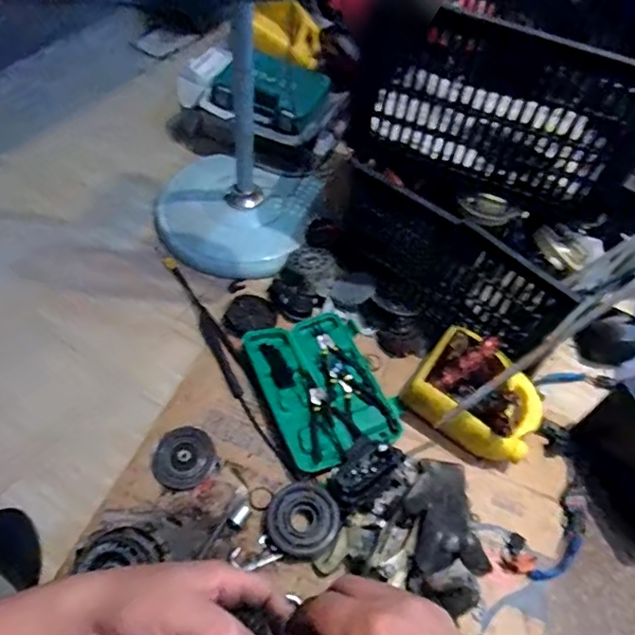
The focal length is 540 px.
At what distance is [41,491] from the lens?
0.901 metres

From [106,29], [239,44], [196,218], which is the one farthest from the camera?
[106,29]

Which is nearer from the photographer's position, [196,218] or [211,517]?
[211,517]

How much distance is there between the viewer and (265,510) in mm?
872

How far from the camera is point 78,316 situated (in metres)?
1.077

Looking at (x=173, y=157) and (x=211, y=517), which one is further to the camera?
(x=173, y=157)

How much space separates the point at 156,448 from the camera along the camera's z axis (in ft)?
3.014

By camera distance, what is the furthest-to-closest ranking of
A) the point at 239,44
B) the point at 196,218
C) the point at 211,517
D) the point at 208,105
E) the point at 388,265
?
the point at 208,105 > the point at 196,218 > the point at 388,265 > the point at 239,44 > the point at 211,517

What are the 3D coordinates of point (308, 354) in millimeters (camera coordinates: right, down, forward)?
(-17, 71, 1037)

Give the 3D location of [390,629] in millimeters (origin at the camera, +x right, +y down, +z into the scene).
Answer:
(39, 164, 285)

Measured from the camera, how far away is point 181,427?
955 millimetres

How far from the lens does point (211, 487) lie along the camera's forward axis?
2.934 feet

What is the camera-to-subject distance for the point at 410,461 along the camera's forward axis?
37.18 inches

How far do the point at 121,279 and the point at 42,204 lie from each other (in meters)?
0.364

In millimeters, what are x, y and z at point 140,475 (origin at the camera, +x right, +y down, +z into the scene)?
(-287, 256, 881)

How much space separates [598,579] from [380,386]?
46.8 cm

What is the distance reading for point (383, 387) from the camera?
101.7cm

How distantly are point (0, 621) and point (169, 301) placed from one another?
2.728 feet

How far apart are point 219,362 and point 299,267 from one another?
0.868ft

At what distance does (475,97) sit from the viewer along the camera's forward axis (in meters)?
0.893

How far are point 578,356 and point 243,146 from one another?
0.843 metres

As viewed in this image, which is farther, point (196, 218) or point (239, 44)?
point (196, 218)

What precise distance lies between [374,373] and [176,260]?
0.497 meters
